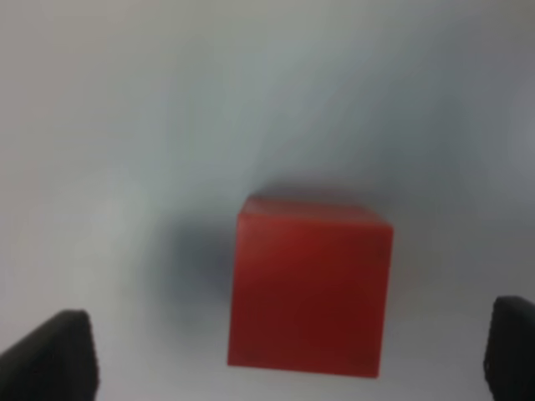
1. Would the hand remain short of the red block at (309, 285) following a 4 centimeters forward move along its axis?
No
